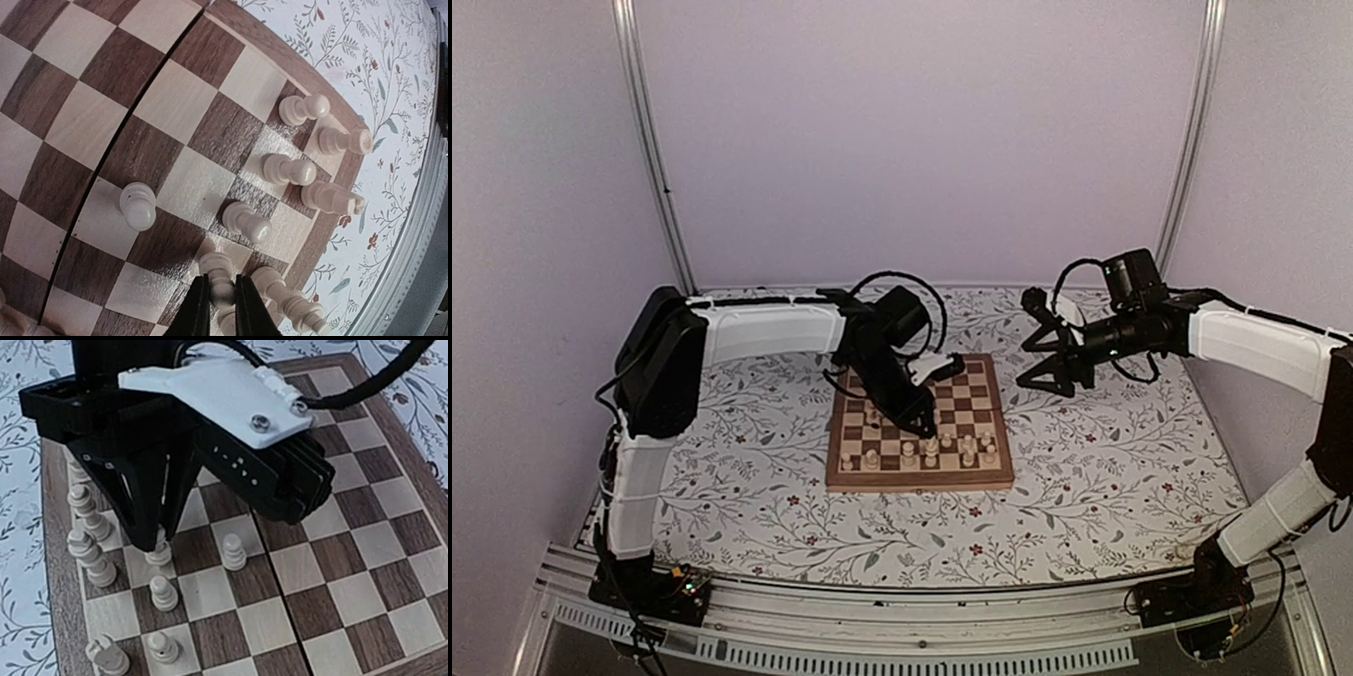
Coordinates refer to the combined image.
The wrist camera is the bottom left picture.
the surface at [117, 645] camera distance (centimeters)	25.3
direct distance the board at [385, 558]–the held pawn at [157, 552] (centimeters)	14.6
farther of the held pawn at [157, 552] and the surface at [168, 413]	held pawn at [157, 552]
foreground pick, the surface at [239, 510] vs the surface at [26, 442]	surface at [239, 510]
camera depth of the board at [385, 558] (centimeters)	27.8
the surface at [37, 634] vs the surface at [385, 435] nearer camera	surface at [37, 634]
camera range to the surface at [357, 604] (centimeters)	26.2
